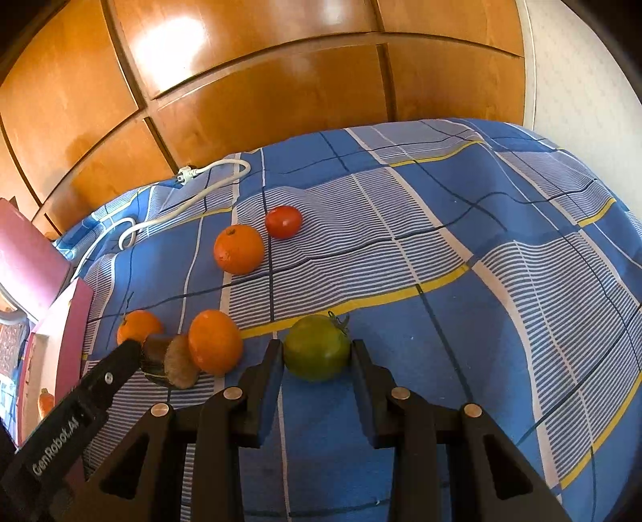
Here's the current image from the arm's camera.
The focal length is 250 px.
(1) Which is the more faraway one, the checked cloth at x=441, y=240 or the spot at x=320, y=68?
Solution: I'd go with the spot at x=320, y=68.
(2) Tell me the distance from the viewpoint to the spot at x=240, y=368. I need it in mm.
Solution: Its depth is about 136mm.
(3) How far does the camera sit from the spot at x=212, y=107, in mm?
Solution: I'd estimate 292mm.
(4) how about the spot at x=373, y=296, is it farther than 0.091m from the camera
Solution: yes
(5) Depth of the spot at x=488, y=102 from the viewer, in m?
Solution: 0.314m.
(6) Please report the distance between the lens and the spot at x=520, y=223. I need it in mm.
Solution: Close to 141mm.
